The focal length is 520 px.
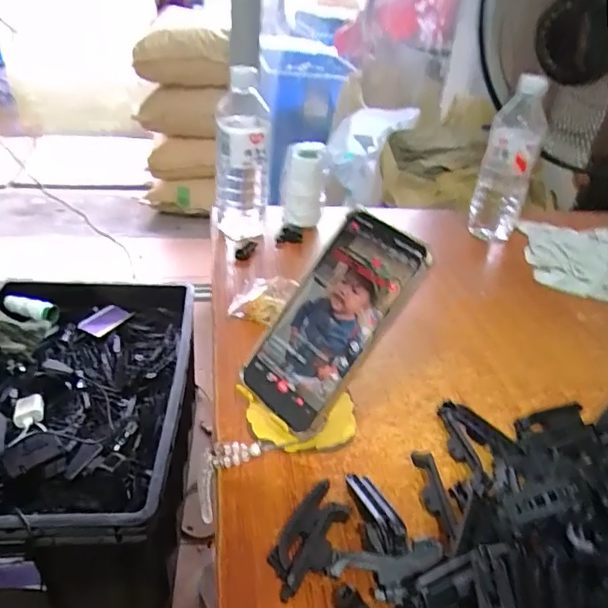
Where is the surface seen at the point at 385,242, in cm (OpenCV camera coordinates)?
(6.1, -4.6, 38.5)

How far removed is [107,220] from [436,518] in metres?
2.20

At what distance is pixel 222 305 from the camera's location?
560 millimetres

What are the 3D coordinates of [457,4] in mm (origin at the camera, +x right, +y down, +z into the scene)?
(468, -914, 1571)

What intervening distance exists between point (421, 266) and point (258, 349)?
14.3 centimetres

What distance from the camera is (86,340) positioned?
40.81 inches

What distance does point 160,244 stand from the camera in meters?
1.89

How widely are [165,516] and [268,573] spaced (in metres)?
0.89

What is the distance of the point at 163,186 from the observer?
6.949ft

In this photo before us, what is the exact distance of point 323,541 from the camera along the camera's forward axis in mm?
337

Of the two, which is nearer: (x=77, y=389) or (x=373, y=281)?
(x=373, y=281)

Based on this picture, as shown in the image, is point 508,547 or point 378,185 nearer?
point 508,547

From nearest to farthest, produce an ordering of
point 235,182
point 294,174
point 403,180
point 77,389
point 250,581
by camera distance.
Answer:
1. point 250,581
2. point 235,182
3. point 294,174
4. point 77,389
5. point 403,180

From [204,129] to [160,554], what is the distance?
155.2 cm

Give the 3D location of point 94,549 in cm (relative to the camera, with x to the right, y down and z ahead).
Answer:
(-44.9, 52.6, 110.6)

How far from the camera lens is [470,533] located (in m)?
0.33

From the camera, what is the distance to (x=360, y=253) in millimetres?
397

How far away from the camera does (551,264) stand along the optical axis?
2.345 ft

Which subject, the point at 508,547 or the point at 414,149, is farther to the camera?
the point at 414,149

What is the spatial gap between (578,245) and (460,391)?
1.258 feet

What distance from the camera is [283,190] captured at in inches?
30.29

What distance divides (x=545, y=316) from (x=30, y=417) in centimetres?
78.6

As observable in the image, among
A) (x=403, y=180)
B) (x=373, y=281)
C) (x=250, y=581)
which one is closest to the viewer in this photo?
(x=250, y=581)
